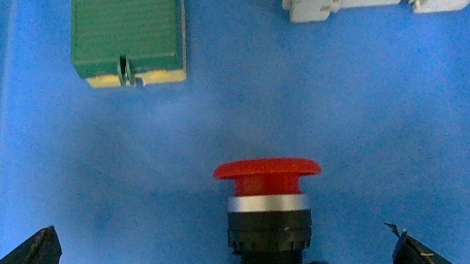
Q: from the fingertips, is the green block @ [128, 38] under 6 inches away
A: Yes.
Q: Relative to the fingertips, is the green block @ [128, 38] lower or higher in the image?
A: Higher.
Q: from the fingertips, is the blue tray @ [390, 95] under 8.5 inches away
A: Yes.
